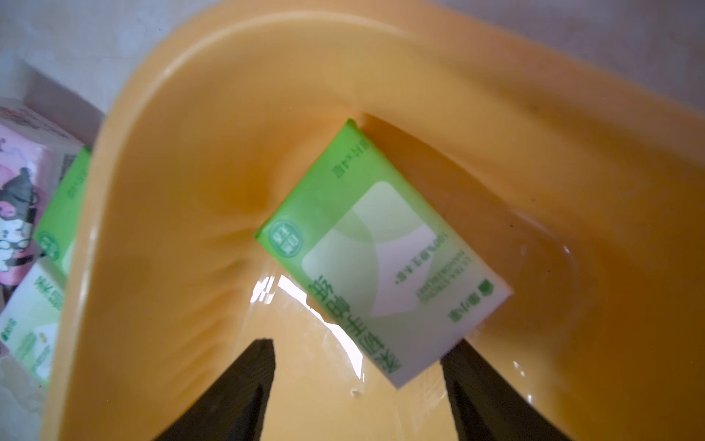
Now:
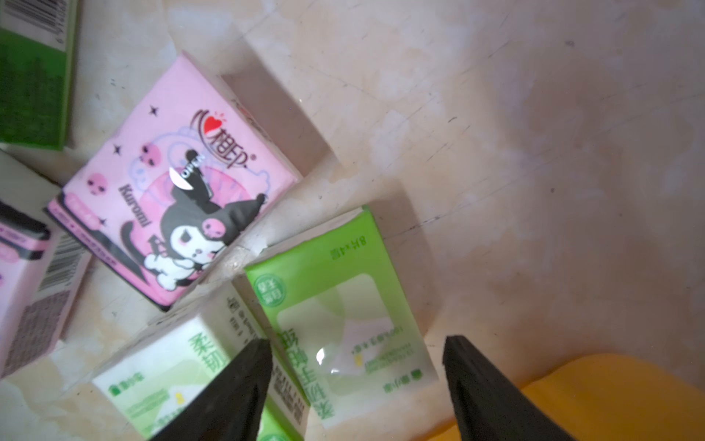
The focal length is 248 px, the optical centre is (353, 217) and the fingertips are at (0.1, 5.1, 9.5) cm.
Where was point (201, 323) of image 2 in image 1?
[39, 268]
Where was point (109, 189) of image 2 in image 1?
out of view
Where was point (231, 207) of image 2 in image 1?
[9, 188]
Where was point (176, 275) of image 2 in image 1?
[3, 257]
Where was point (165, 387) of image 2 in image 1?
[31, 330]
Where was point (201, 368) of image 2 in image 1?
[50, 308]
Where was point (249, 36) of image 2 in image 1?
[27, 59]
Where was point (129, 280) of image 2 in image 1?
out of view
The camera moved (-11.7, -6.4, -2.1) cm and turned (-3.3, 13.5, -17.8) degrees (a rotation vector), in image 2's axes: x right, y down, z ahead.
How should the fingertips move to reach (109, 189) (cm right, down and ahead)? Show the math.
Match in image 1: out of view, so can't triangulate
Estimated depth ≈ 8.6 cm
Right of the camera = (x - centre x) * depth / focal length = (109 - 353) * 8.6 / 248 = -8.5 cm
Down from the camera = (y - centre y) * depth / focal length = (189 - 217) * 8.6 / 248 = -1.0 cm
From the fingertips = (right, down, depth) - fingertips = (-8.5, -1.0, 8.6) - (0.1, 5.1, 9.5) = (-8.6, -6.1, -0.9) cm
Between the fingers? no
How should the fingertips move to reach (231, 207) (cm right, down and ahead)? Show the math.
Match in image 1: (9, 188)
Lens distortion: small
Corrected for the turn = (9, 188) rotated by (3.3, -13.5, 17.8) degrees = (-218, -22)
Shift in x = -218 - 231 = -449 px
Pixels from centre = -218 - 353 = -571 px
Depth = (focal length * move right - pixels from centre * move ahead) / shift = (248 * (-11.7) - (-571) * (-2.1)) / (-449) = (-2901.6 - 1199.1) / (-449) = -4100.7 / (-449) = 9.1 cm
Right of the camera = (x - centre x) * depth / focal length = (231 - 353) * 9.1 / 248 = -4.5 cm
Down from the camera = (y - centre y) * depth / focal length = (207 - 217) * 9.1 / 248 = -0.4 cm
From the fingertips = (right, down, depth) - fingertips = (-4.5, -0.4, 9.1) - (0.1, 5.1, 9.5) = (-4.6, -5.5, -0.4) cm
Between the fingers? no
